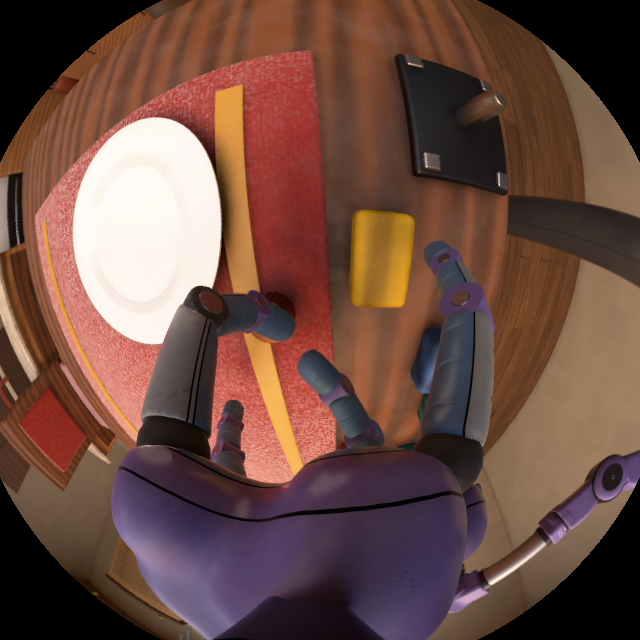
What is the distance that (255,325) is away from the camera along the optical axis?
4.95 inches

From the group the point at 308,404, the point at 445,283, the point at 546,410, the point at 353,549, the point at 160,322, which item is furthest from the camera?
the point at 546,410

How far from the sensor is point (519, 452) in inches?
57.57

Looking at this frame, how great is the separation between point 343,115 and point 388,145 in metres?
0.05

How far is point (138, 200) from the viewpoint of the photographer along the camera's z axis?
0.14 metres

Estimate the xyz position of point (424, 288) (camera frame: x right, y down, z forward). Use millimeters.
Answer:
(109, -33, 205)

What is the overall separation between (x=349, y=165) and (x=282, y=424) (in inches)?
12.93

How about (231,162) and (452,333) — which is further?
(231,162)

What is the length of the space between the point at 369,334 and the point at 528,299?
5.387ft

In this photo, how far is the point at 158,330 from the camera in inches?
7.77

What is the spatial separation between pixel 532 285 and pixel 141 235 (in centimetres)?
186.7

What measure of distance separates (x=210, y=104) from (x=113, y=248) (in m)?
0.19

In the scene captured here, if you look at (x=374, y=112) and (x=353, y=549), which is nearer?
(x=353, y=549)

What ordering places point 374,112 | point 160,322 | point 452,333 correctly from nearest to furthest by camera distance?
1. point 452,333
2. point 374,112
3. point 160,322

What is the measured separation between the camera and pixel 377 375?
10.14 inches

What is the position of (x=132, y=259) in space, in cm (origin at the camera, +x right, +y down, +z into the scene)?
(-21.1, -6.8, 17.0)

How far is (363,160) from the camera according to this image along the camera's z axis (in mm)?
151

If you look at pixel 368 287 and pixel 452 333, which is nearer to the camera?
pixel 452 333

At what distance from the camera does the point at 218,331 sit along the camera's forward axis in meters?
0.09

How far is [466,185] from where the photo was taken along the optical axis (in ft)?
0.48

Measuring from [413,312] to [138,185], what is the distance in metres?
0.33

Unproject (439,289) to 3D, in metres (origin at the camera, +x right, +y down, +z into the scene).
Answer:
(0.061, -0.016, 0.098)

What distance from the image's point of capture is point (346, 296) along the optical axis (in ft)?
0.69
